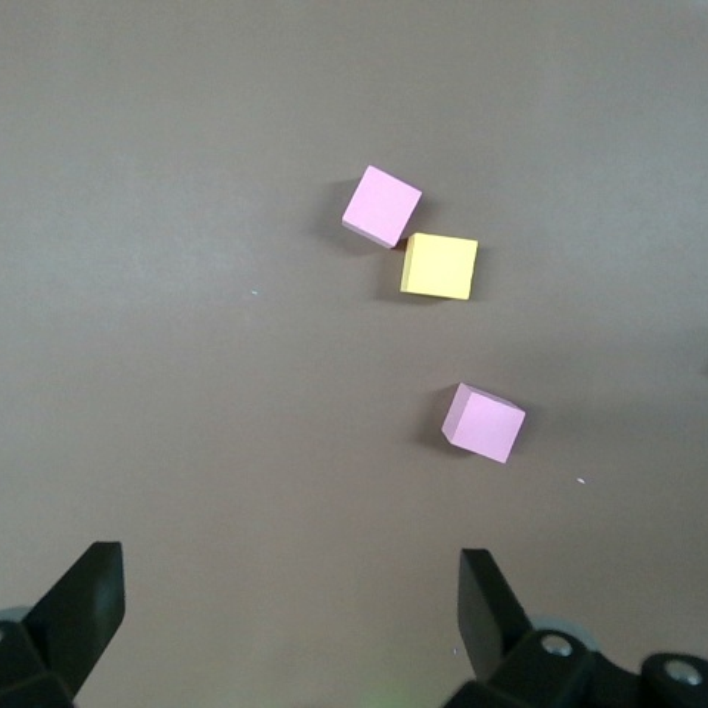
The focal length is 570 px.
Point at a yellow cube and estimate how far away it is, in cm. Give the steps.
Position in the image: (438, 261)
Endpoints: (404, 261), (473, 270)
Size in the image = √((473 − 404)² + (270 − 261)²) = 70 px
Real size ≈ 7.0 cm
Depth = focal length × real size / size in the image = 570 × 7.0 / 70 = 57.0 cm
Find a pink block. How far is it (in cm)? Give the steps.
Position in the image: (384, 202)
Endpoints: (366, 237), (395, 179)
Size in the image = √((395 − 366)² + (237 − 179)²) = 65 px
Real size ≈ 6.3 cm
Depth = focal length × real size / size in the image = 570 × 6.3 / 65 = 55.2 cm
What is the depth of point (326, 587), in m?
0.688
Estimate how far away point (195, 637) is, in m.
0.699
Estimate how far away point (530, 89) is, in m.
0.611
